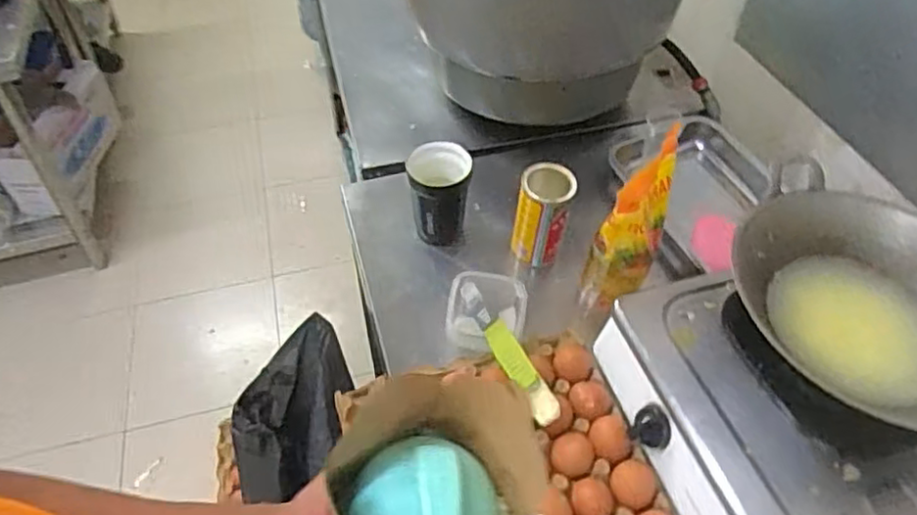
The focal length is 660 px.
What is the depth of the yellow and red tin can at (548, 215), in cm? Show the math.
Edges: (556, 162), (523, 265)
Real size ≈ 14.9 cm
Apparent size = √((556 − 523)² + (265 − 162)²) = 108 px
Depth = focal length × real size ÷ apparent size = 660 × 14.9 ÷ 108 = 91.1 cm
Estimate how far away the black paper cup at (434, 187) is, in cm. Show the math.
Edges: (438, 141), (438, 246)
Real size ≈ 15.2 cm
Apparent size = 246 − 141 = 105 px
Depth = focal length × real size ÷ apparent size = 660 × 15.2 ÷ 105 = 95.5 cm
